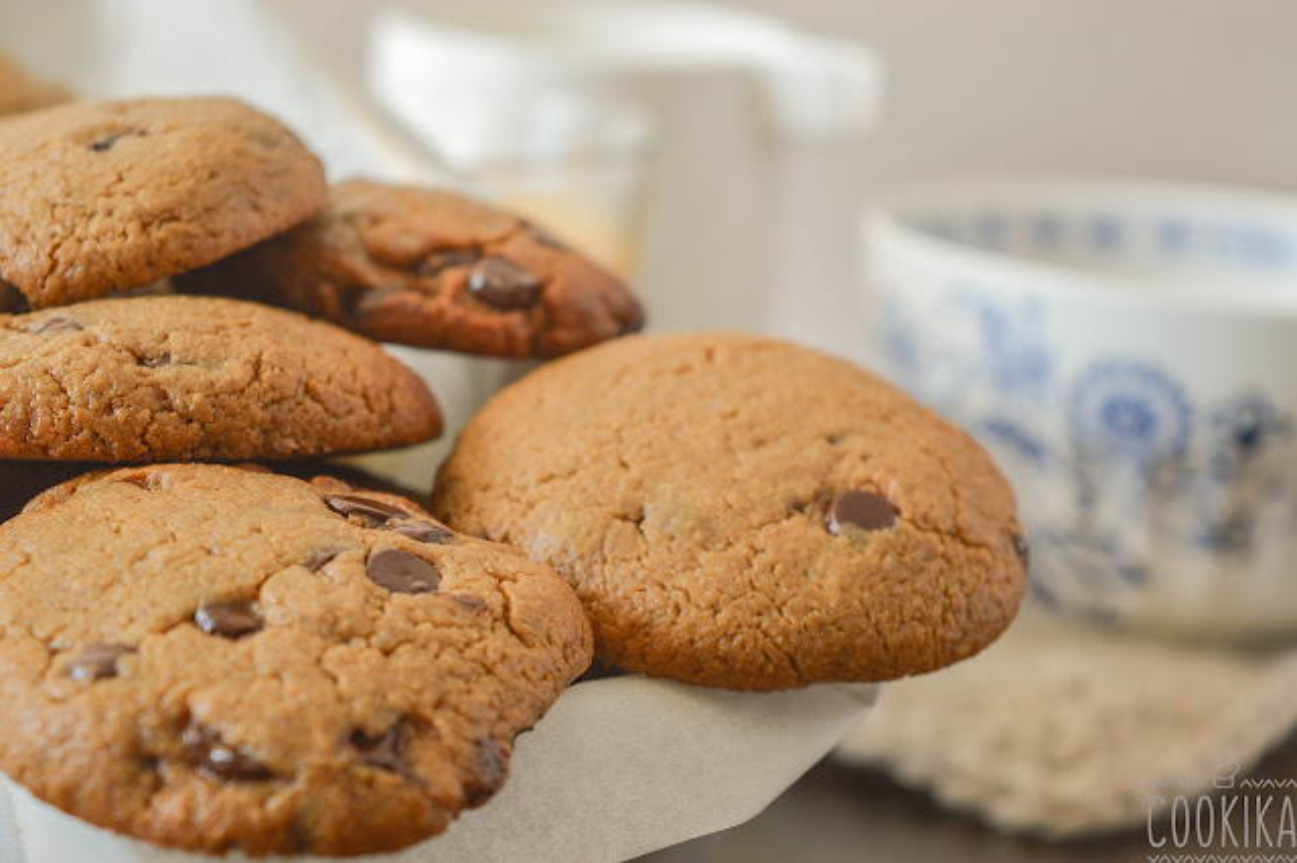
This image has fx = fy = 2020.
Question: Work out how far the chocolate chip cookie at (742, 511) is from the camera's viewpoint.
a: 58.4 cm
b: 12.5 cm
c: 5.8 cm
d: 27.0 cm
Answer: d

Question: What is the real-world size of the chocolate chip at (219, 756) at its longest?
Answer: 1.0 cm

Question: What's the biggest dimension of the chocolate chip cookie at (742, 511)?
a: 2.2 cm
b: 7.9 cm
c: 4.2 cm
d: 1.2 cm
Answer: b

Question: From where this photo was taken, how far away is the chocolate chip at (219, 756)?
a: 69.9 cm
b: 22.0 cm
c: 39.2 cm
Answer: b

